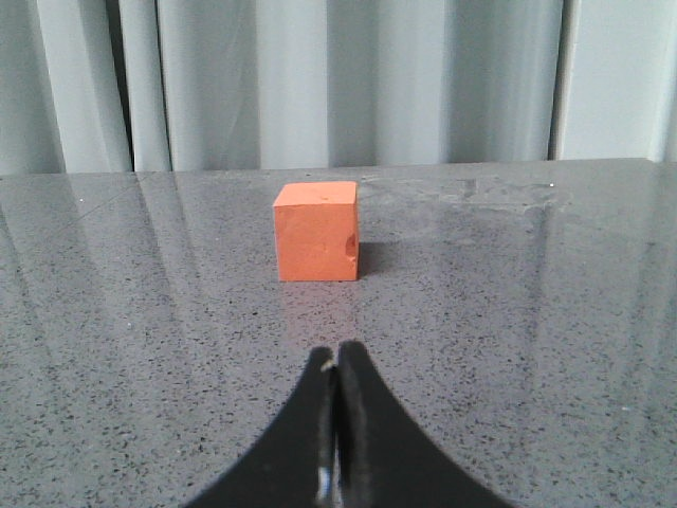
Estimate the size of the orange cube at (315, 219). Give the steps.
Physical size ~ 8.0 cm
Edge pixels: (314, 182), (317, 279)
Size in pixels = sqrt((317 - 314)**2 + (279 - 182)**2) = 97 px
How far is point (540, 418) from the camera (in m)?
0.25
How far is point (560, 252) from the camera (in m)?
0.43
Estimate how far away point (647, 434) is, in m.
0.23
